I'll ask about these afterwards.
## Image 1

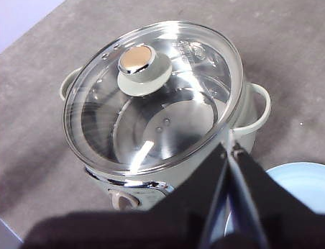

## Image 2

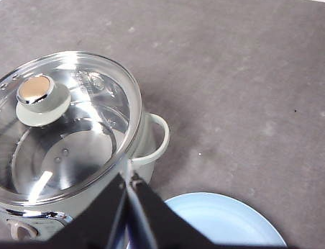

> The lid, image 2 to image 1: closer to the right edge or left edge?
Right edge.
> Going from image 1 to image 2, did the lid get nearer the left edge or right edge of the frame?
Left edge.
